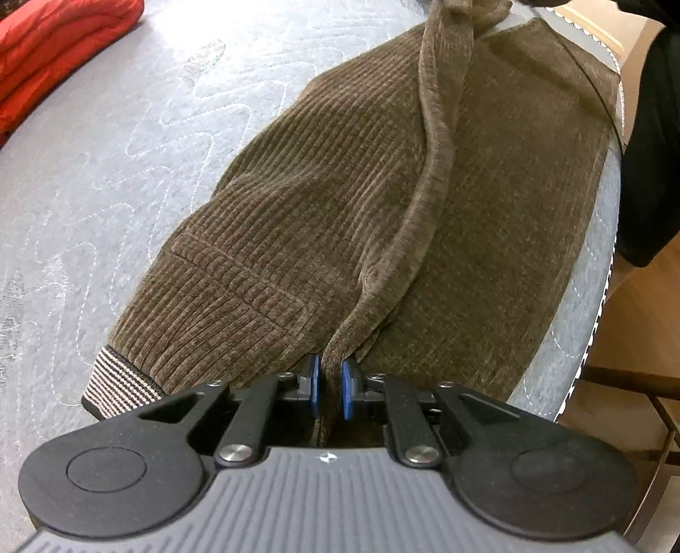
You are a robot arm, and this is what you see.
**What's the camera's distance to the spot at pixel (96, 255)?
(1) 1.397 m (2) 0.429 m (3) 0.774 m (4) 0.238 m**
4

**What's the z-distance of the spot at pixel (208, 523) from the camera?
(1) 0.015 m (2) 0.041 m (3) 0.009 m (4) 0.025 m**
2

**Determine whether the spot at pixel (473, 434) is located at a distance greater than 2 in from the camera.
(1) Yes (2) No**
1

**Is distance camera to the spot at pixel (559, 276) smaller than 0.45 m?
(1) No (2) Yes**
2

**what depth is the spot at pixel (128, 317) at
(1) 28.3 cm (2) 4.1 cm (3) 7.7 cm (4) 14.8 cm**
4

